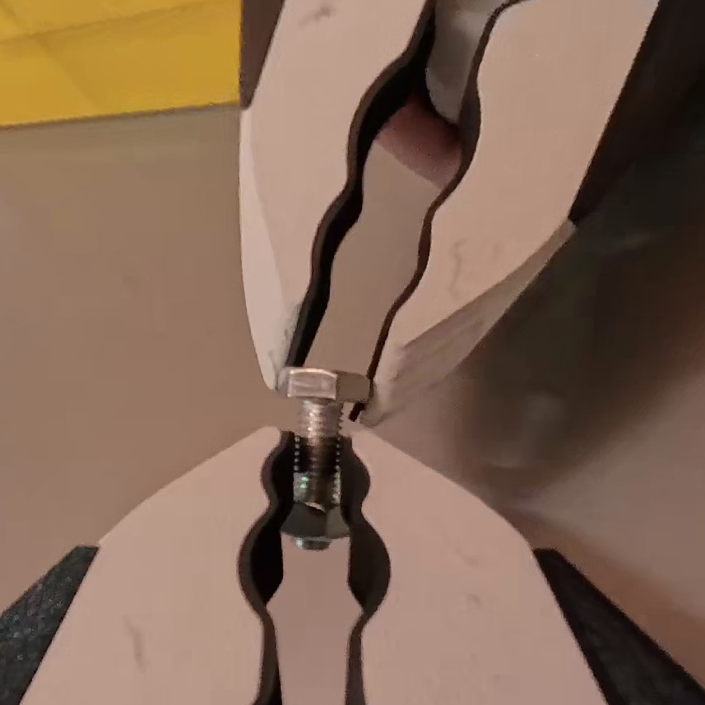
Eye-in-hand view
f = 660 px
Q: For this image, determine the depth of the nut at (313, 526). Measure in cm.
A: approx. 13.1 cm
Q: For this image, determine the depth of point (354, 692). Measure in cm.
A: approx. 6.7 cm
Q: For this image, determine the depth of the grey counter at (71, 301). Measure in cm.
A: approx. 32.2 cm
Q: For this image, determine the depth of the small steel bolt at (319, 455). Measure in cm.
A: approx. 13.0 cm
Q: For this image, determine the depth of point (457, 580). Measure in cm.
A: approx. 8.5 cm
Q: For this image, determine the depth of point (186, 234). Measure in cm.
A: approx. 31.7 cm
Q: From this vantage point, how far off is point (60, 399), in cm?
A: approx. 29.1 cm
Q: the depth at point (251, 238), in cm?
A: approx. 14.6 cm
